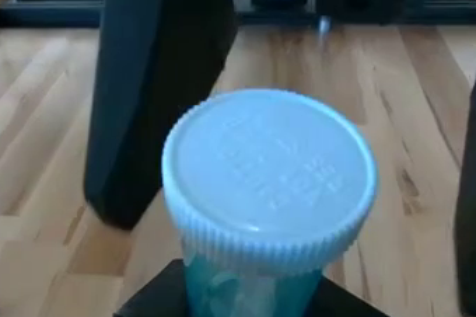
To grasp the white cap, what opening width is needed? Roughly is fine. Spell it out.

Twenty-eight millimetres.

